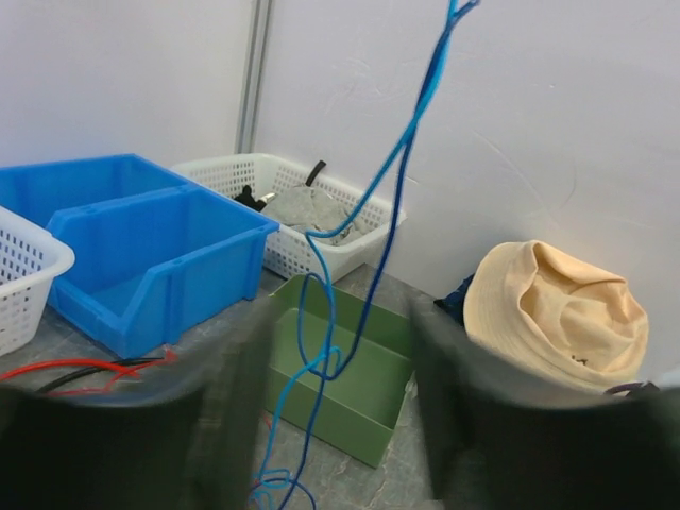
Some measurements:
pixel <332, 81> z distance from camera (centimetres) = 76
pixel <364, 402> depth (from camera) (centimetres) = 47
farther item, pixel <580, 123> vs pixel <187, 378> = pixel <580, 123>
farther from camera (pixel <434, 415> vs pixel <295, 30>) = pixel <295, 30>
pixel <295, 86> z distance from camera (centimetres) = 80
